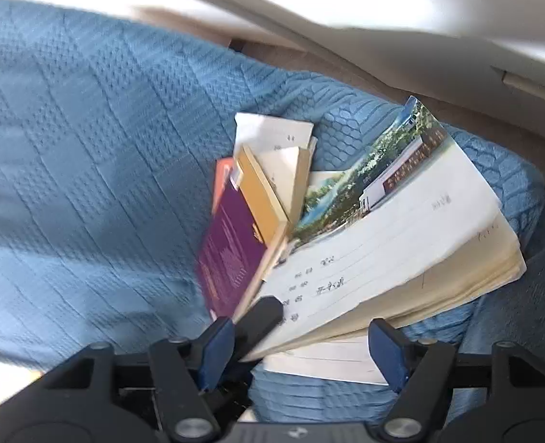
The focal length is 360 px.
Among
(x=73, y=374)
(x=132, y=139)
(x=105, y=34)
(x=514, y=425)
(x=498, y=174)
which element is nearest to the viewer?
(x=514, y=425)

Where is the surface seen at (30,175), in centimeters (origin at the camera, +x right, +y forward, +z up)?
(-31.2, 38.1, 6.6)

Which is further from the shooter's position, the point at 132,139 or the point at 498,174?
the point at 132,139

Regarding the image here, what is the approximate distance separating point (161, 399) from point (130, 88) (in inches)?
15.61

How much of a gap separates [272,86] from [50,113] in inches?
10.95

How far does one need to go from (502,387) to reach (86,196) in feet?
1.54

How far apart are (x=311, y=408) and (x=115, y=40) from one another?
1.499 ft

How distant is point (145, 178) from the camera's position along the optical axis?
43.8 cm

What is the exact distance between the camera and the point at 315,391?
13.08 inches

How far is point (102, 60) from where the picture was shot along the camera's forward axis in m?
0.35

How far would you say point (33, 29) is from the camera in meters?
0.30

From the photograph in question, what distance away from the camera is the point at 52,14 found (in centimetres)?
30.2

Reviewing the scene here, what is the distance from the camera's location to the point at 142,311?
569mm

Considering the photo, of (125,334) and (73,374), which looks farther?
(125,334)

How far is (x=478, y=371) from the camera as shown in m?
0.07

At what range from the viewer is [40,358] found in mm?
560

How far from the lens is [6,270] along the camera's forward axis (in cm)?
44.3

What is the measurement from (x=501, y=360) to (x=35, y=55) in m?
0.48

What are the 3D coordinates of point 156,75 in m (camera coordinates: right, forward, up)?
(-0.137, 0.381, 0.173)

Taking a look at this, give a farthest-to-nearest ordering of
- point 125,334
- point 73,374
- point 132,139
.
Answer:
point 125,334 → point 132,139 → point 73,374

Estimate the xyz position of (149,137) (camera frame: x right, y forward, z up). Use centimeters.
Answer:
(-15.1, 41.5, 10.5)

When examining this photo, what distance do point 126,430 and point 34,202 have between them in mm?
453

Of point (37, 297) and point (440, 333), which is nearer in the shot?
point (440, 333)
